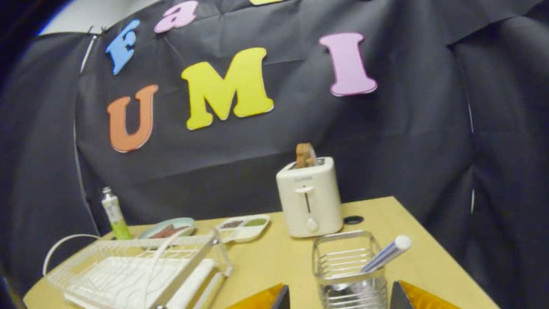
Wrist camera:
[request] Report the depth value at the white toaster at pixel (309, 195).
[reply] It's 47.2 centimeters away.
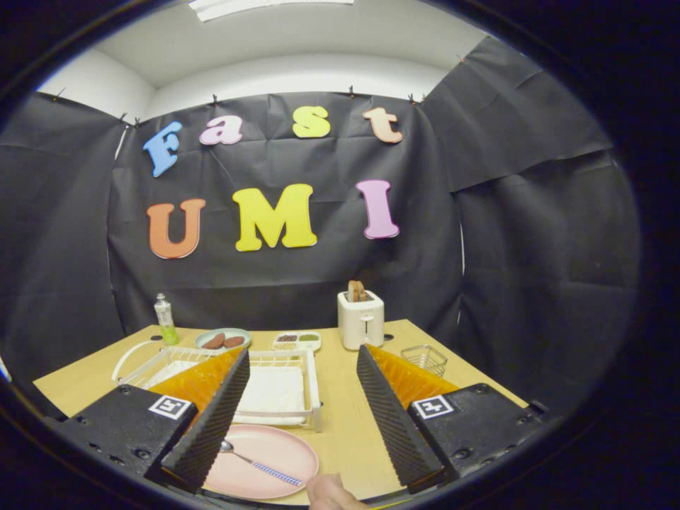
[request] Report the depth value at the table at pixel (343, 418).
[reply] It's 30.4 centimeters away.
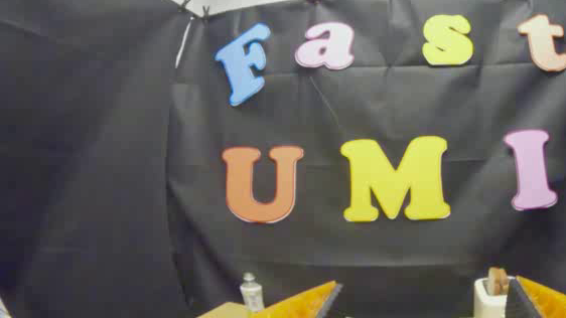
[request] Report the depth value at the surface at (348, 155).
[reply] It's 105.6 centimeters away.
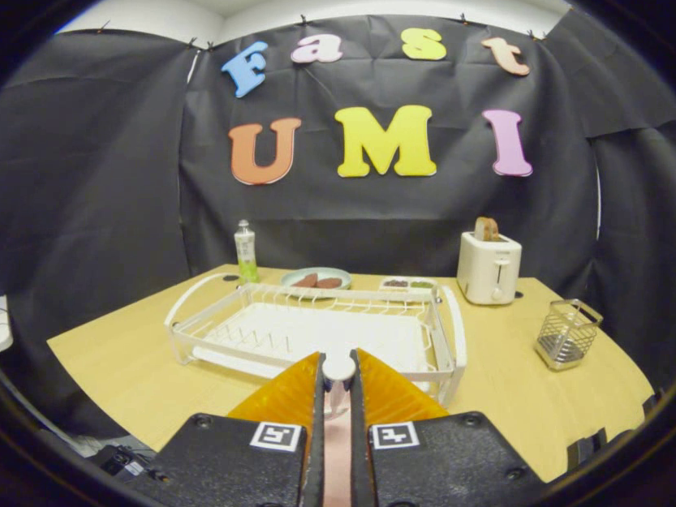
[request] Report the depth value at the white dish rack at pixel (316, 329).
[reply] It's 46.4 centimeters away.
